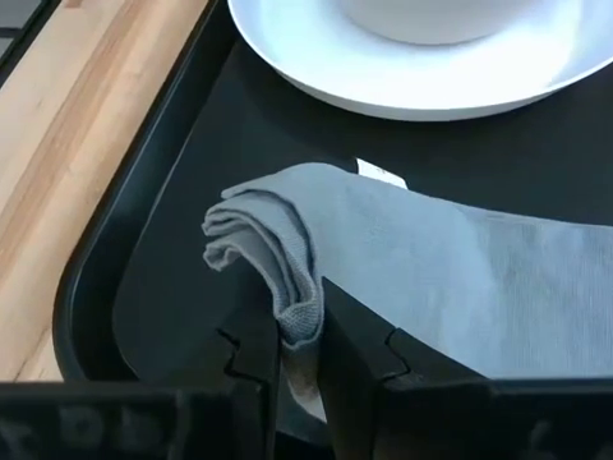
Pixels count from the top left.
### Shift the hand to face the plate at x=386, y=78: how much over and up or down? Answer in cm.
Right 6.3 centimetres, then up 5.3 centimetres.

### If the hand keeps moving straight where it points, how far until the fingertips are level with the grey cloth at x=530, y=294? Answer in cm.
5.9 centimetres.

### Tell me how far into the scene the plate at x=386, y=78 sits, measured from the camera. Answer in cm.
25.1 centimetres.

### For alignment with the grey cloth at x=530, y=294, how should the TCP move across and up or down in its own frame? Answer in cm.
Right 10.3 centimetres, then down 3.1 centimetres.

